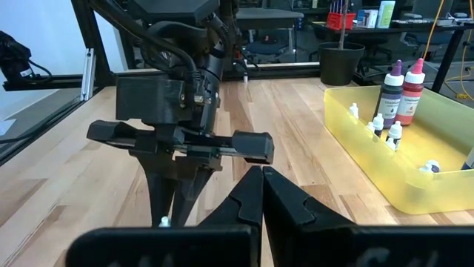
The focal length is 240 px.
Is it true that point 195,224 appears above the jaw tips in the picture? No
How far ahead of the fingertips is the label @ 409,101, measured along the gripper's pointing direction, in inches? Approximately 12.9 inches
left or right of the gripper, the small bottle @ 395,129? Right
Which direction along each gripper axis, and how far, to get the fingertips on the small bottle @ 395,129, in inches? 9.0 inches to the right, 2.6 inches down, 9.9 inches forward
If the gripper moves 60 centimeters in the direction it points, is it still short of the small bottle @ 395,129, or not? No
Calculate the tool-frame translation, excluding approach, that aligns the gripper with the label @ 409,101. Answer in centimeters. 29.3 centimeters to the right, 3.8 centimeters down
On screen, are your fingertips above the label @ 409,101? No
